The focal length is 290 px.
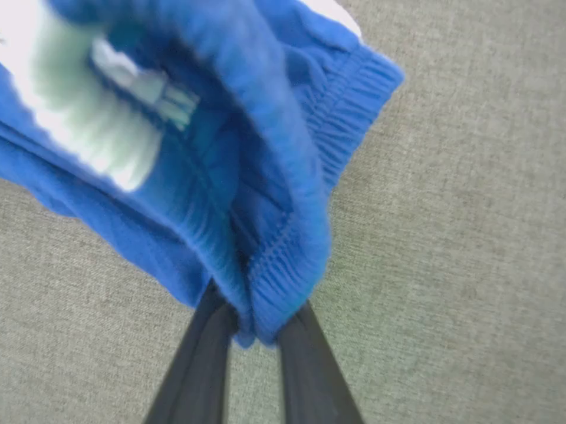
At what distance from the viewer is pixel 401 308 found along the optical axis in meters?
0.127

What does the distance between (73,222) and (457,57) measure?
0.181m

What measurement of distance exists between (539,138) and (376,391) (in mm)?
132

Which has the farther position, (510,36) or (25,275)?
(510,36)

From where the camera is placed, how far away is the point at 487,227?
0.131m

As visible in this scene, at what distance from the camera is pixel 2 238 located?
0.112m

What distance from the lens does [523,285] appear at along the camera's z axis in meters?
0.133

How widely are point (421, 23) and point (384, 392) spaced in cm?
16.3

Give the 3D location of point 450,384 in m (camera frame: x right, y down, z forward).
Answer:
(0.072, 0.075, 0.131)

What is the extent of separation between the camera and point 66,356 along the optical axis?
119mm

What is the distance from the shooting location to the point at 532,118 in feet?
0.444

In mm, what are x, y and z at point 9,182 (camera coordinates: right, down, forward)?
(-116, -13, 111)

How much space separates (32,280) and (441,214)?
17.7 centimetres

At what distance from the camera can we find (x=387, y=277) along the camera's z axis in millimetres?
126

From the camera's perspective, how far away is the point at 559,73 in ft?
0.458

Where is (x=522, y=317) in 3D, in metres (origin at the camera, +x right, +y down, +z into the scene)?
(0.103, 0.046, 0.133)

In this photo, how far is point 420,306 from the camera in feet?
0.420

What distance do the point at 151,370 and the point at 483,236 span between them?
154 millimetres

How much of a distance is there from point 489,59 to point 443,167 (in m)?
0.055
